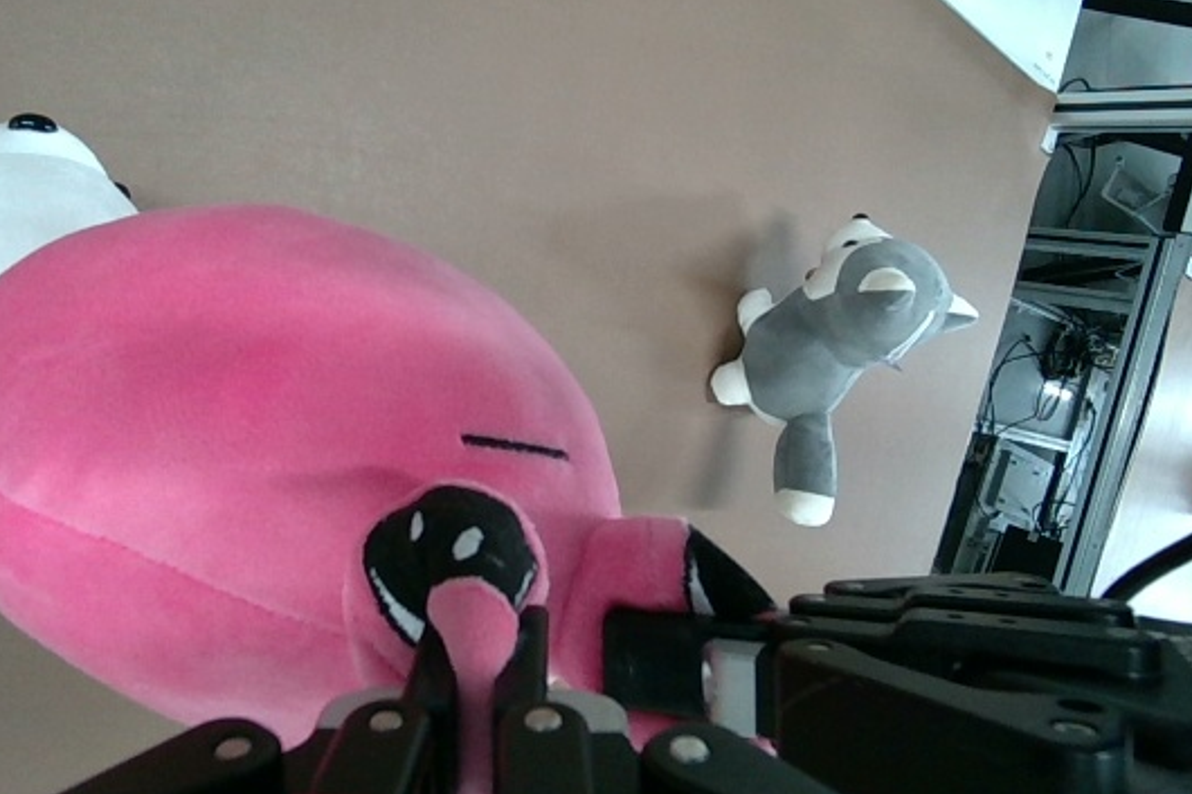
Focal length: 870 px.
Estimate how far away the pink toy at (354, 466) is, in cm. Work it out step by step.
Physical size ≈ 11.6 cm
Opposite edges: (105, 682), (524, 320)
Size in the image = √((524 - 105)² + (682 - 320)²) = 554 px
Depth = focal length · physical size / size in the image = 870 · 11.6 / 554 = 18.2 cm
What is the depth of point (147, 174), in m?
0.47
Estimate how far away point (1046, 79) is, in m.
1.08
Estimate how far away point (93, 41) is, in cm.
44.3
